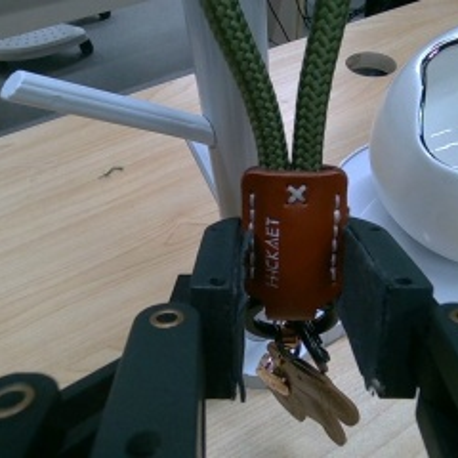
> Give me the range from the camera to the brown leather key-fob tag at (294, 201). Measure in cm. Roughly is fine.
9 cm
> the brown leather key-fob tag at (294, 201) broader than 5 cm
nope
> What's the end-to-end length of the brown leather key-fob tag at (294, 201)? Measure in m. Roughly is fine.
0.03 m
